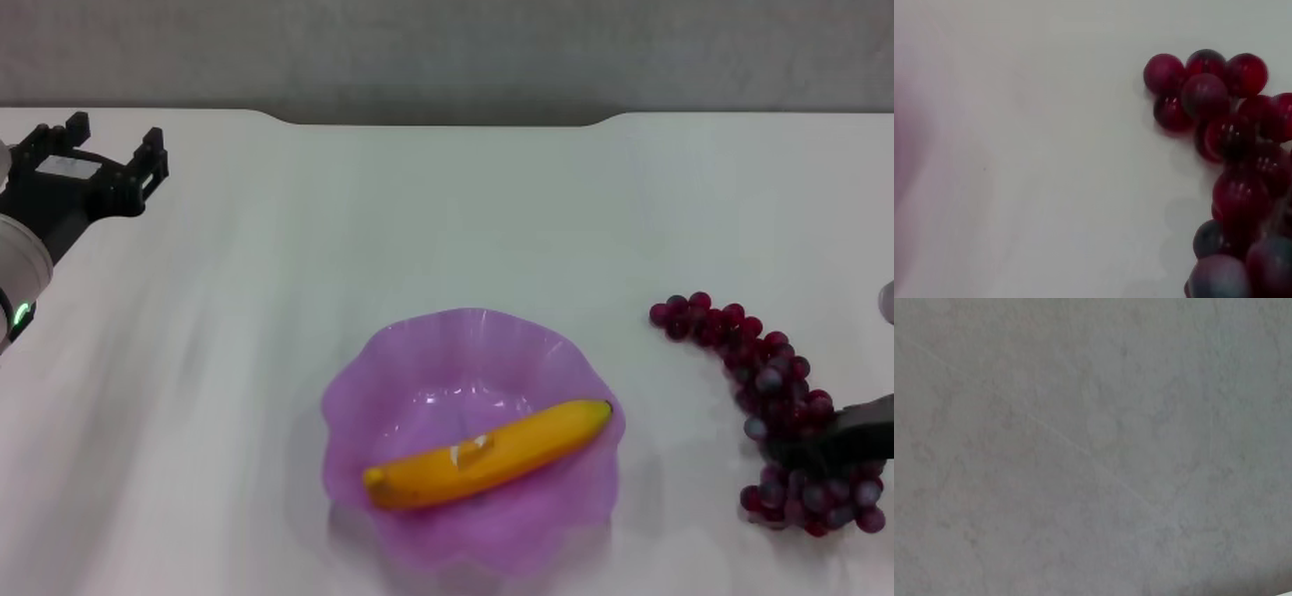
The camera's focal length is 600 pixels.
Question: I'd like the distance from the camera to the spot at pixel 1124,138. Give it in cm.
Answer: 31.2cm or so.

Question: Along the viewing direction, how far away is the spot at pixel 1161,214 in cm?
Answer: The camera is 29.5cm from the spot at pixel 1161,214.

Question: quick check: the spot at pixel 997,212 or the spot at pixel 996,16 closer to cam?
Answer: The spot at pixel 997,212 is closest.

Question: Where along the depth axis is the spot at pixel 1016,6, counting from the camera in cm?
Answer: About 35.1cm from the camera.

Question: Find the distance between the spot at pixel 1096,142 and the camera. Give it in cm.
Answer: Estimated at 31.2cm.

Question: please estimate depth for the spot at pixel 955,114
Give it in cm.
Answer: 32.0cm or so.

